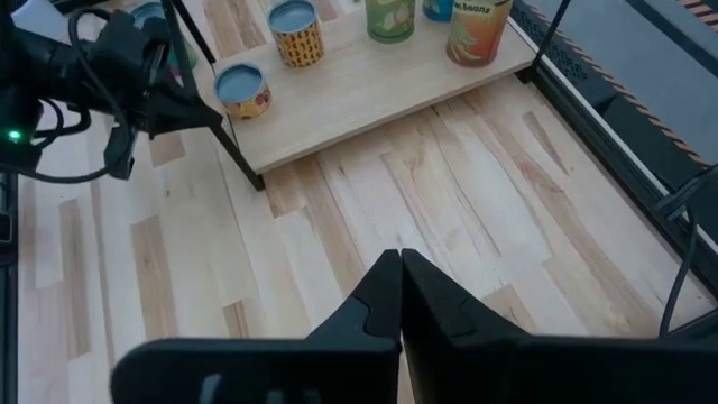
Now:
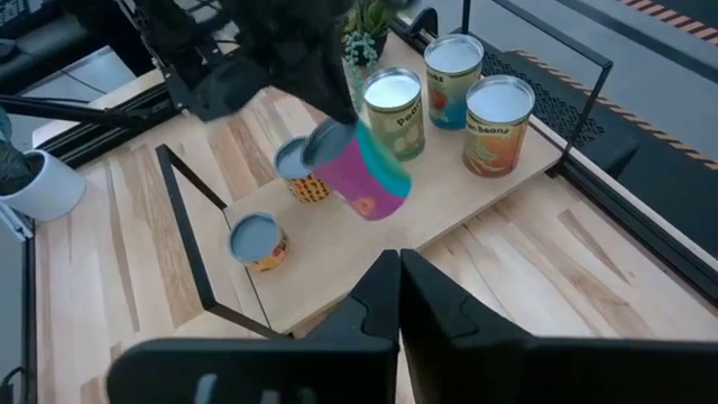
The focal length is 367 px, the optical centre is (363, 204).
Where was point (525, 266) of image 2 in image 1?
[483, 151]
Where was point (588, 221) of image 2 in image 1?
[546, 123]
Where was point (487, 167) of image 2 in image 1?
[466, 54]
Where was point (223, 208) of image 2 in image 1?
[212, 62]
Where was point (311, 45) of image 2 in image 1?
out of view
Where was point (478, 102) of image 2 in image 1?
out of view
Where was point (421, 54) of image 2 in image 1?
out of view
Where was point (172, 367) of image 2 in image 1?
on the gripper
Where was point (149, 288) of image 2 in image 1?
hidden
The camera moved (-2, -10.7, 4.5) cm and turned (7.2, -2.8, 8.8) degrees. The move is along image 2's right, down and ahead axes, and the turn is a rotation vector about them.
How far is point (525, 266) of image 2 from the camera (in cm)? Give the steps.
Same point in image 1: (483, 151)
Lens distortion: small
With the camera's turn undone = (483, 151) rotated by (-7.2, 2.8, -8.8) degrees = (495, 178)
Shift in y = 178 - 266 = -88 px
Pixels from centre = 178 - 204 = -26 px
Depth = (focal length · move down - pixels from centre · move ahead) / shift = (367 · (-10.7) - (-26) · 4.5) / (-88) = (-3926.9 - (-117)) / (-88) = -3809.9 / (-88) = 43.3 cm
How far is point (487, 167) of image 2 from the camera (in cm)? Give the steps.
Same point in image 1: (466, 54)
Lens distortion: small
With the camera's turn undone = (466, 54) rotated by (-7.2, 2.8, -8.8) degrees = (460, 89)
Shift in y = 89 - 167 = -78 px
Pixels from centre = 89 - 204 = -115 px
Depth = (focal length · move down - pixels from centre · move ahead) / shift = (367 · (-10.7) - (-115) · 4.5) / (-78) = (-3926.9 - (-517.5)) / (-78) = -3409.4 / (-78) = 43.7 cm
